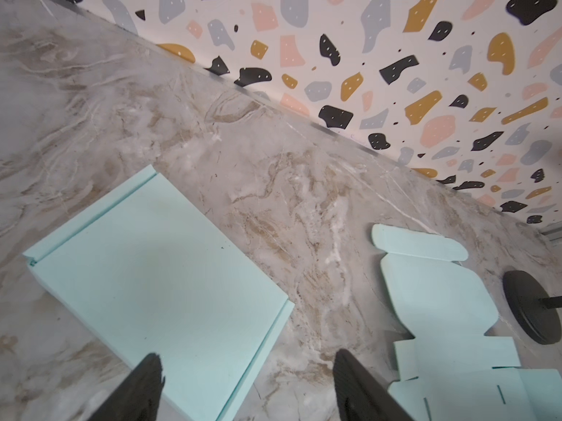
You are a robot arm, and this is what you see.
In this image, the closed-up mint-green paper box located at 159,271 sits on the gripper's left.
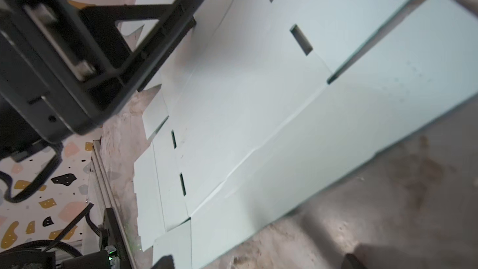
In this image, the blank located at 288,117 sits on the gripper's right.
